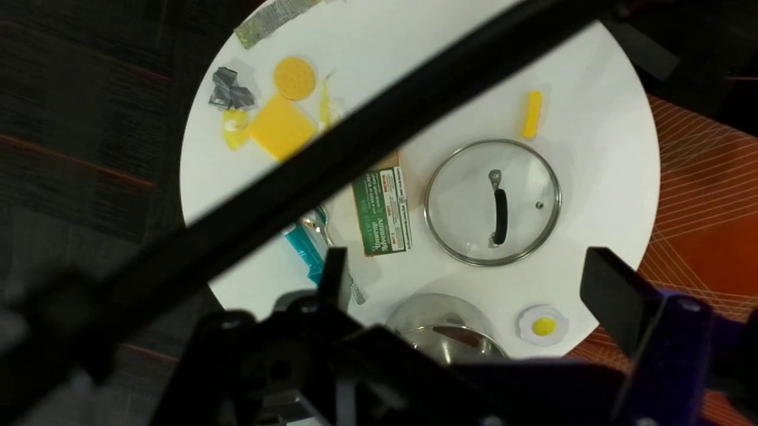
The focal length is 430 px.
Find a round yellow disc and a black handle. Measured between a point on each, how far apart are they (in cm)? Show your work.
Round yellow disc: at (293, 73), depth ≈ 50.3 cm
Black handle: at (501, 200), depth ≈ 48.6 cm
Offset in the image plane ≈ 27.9 cm
Depth offset = 50.3 - 48.6 = 1.7 cm
Total distance = √(offset in the image plane² + depth offset²) = √(27.9² + 1.7²) = 28.0 cm
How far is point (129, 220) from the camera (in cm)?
136.4
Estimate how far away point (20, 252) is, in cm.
141.7
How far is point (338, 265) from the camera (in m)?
0.139
